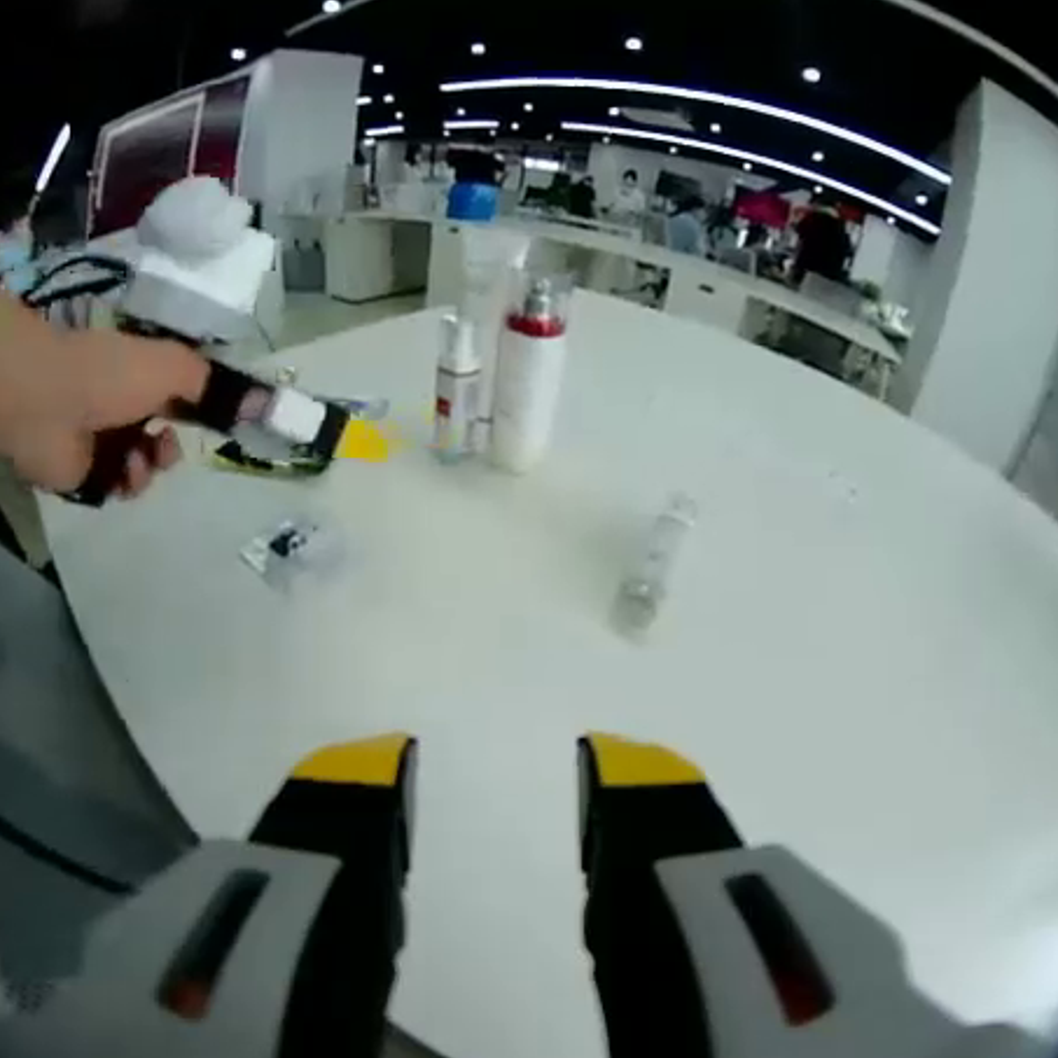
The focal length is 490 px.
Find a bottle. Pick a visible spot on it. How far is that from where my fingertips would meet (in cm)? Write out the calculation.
Where the fingertips would meet: pixel (533, 718), depth ≈ 12.8 cm
Bottle: pixel (533, 344), depth ≈ 33.0 cm
Forward = object depth − fingertip depth = 33.0 − 12.8 = 20.2 cm
Right of the fingertips ≈ 1.8 cm
Down from the fingertips ≈ -17.8 cm
Straight-line distance = √(forward² + right² + down²) = √(20.2² + 1.8² + (-17.8)²) = 27.0 cm
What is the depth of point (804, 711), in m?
0.23
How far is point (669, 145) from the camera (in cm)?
399.1
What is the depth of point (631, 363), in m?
0.66
